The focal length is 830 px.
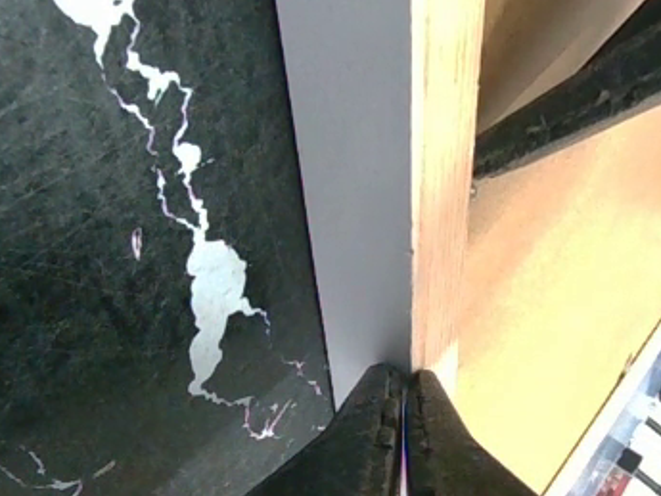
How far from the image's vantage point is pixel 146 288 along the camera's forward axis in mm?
107

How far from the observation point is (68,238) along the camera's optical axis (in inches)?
3.64

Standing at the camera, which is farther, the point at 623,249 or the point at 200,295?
the point at 623,249

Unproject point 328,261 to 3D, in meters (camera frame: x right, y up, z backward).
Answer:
(0.000, -0.002, -0.133)

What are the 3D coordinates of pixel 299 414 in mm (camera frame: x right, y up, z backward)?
(-6, -33, -163)

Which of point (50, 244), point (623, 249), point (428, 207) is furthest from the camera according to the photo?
point (623, 249)

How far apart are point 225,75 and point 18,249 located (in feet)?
0.10

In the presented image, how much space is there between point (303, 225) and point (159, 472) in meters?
0.04

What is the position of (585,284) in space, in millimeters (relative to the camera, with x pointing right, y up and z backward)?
(86, -12, -272)

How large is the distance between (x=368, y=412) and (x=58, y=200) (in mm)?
50

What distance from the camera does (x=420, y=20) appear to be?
8.7 cm

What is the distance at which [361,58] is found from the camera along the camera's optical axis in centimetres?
9.5

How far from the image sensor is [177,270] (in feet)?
0.36

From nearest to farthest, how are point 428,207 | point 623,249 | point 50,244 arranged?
point 50,244
point 428,207
point 623,249

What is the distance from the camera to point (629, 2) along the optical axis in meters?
0.17

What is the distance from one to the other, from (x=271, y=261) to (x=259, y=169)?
1.8cm

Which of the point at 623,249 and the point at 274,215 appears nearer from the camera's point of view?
the point at 274,215

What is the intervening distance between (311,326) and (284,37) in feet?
0.20

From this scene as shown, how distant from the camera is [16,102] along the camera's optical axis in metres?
0.08

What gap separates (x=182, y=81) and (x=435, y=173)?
3.4 centimetres

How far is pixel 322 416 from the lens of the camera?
17.3cm

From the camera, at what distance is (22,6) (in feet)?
0.25

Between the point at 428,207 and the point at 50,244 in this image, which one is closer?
the point at 50,244
